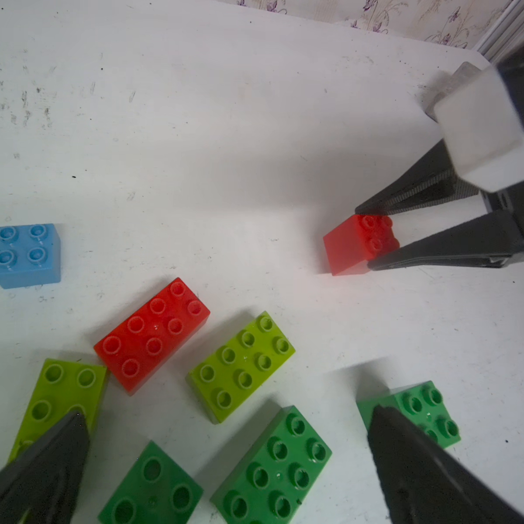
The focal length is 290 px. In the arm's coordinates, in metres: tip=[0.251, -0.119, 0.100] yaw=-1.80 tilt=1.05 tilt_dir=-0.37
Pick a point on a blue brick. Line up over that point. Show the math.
Blue brick: pixel (25, 254)
Going straight down, the gripper lands at: (196, 439)
Offset right in the image ~ -0.111 m
Offset up in the image ~ 0.088 m
Image right, in the arm's axes = (cos(yaw), sin(yaw)) = (cos(-1.80), sin(-1.80)) = (-0.227, -0.974)
Image up, in the arm's axes = (-sin(yaw), cos(yaw)) = (0.974, -0.227)
Move = offset right * image right + offset up * image up = -0.111 * (-0.227, -0.974) + 0.088 * (0.974, -0.227) = (0.111, 0.088) m
Goal = tip + move = (0.251, -0.119) + (0.111, 0.088) = (0.362, -0.031) m
Distance to move = sqrt(0.111**2 + 0.088**2) = 0.142 m
Lined up to begin with (within 0.02 m)? 0.142 >= 0.02, so no
